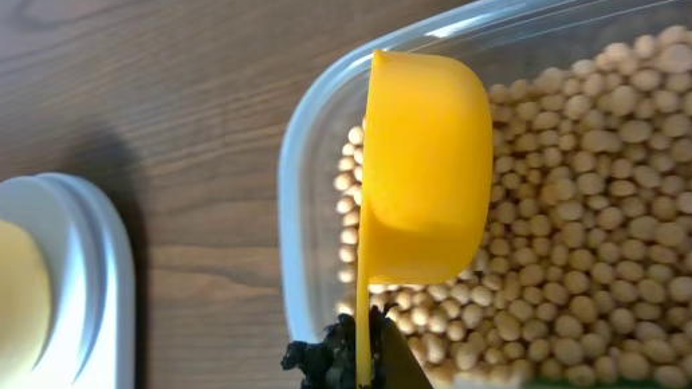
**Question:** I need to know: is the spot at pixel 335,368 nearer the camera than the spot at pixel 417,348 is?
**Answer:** Yes

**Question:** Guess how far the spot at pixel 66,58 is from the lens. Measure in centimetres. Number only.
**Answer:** 33.1

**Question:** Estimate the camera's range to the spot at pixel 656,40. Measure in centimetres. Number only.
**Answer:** 11.9

